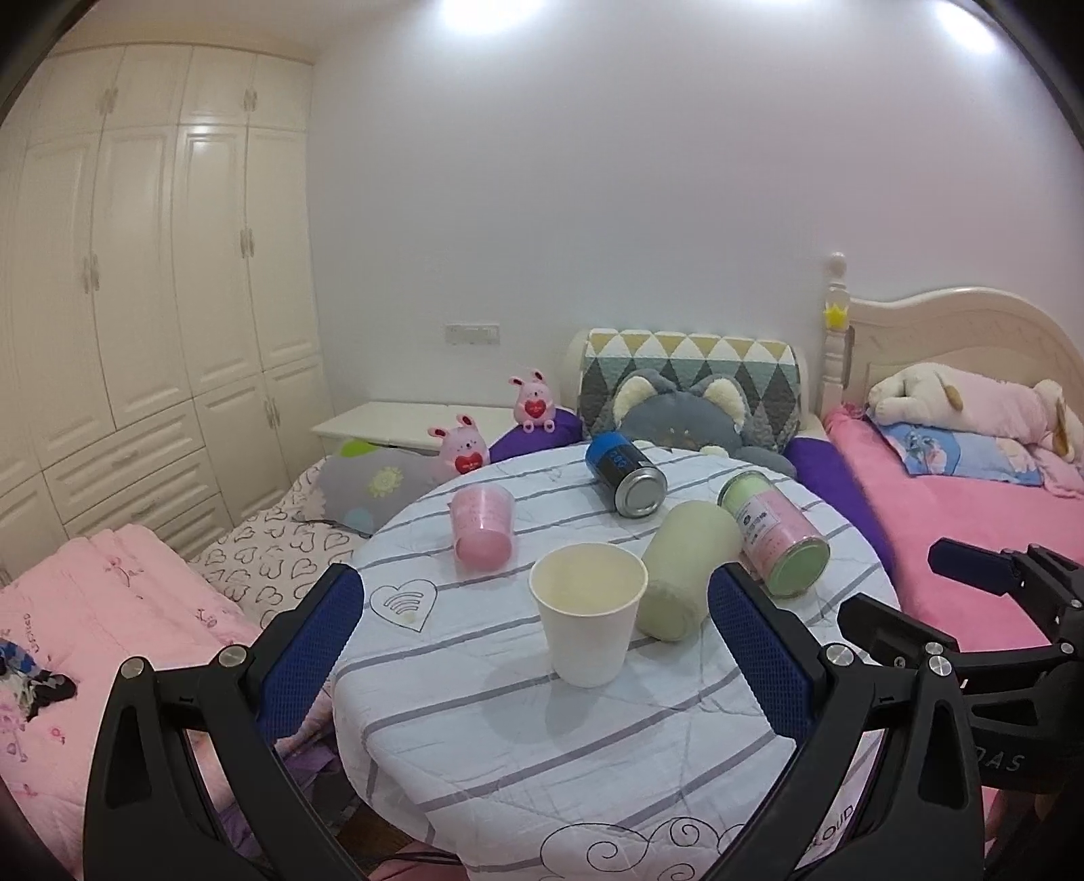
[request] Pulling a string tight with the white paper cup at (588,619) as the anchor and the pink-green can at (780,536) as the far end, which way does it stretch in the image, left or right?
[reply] right
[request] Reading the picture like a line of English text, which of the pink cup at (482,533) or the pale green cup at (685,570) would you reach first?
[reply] the pink cup
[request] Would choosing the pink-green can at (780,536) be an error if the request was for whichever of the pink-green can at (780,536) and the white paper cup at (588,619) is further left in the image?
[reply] yes
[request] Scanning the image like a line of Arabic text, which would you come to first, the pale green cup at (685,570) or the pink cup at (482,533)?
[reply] the pale green cup
